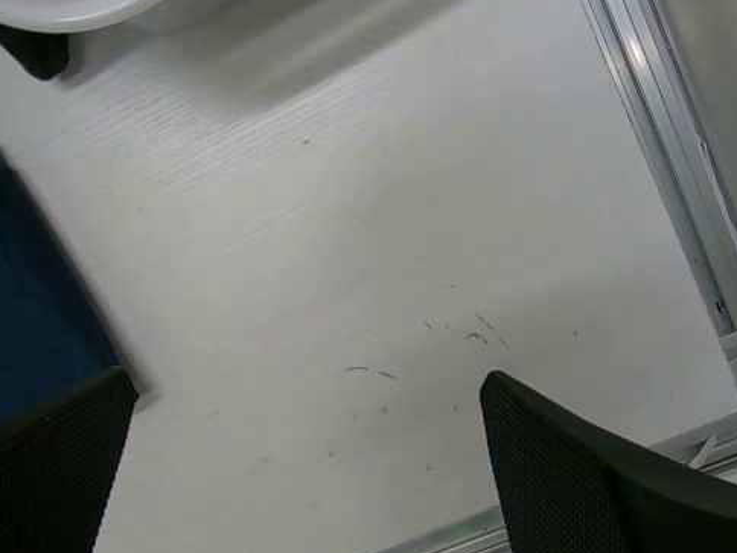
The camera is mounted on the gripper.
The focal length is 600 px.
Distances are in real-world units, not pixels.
Measure pixel 338,392 to pixel 299,221, straight line. No need to be exact. Answer: 126 mm
Camera-to-pixel 270,482 range? No need to be exact. Answer: 445 mm
how about pixel 299,221, is it farther than 300 mm from the camera Answer: yes
How far apart are pixel 326,469 and pixel 270,482 in real space, point to point? No need to be exact. Answer: 45 mm
